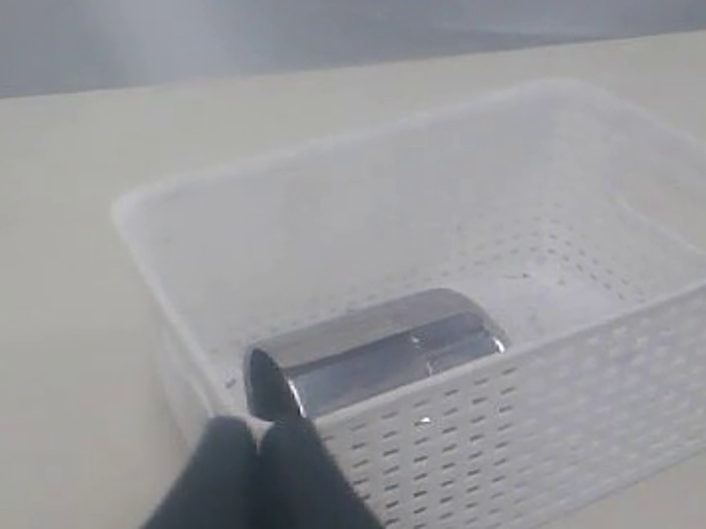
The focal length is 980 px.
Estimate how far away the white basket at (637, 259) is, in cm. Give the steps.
Physical size ~ 16.8 cm
Opposite edges: (446, 111), (555, 514)
Size in pixels = sqrt((555 - 446)**2 + (514 - 111)**2) = 417 px
Depth = focal length * physical size / size in pixels = 980 * 16.8 / 417 = 39.5 cm
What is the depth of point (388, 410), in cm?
26.7
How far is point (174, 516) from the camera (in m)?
0.088
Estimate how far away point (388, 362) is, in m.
0.354
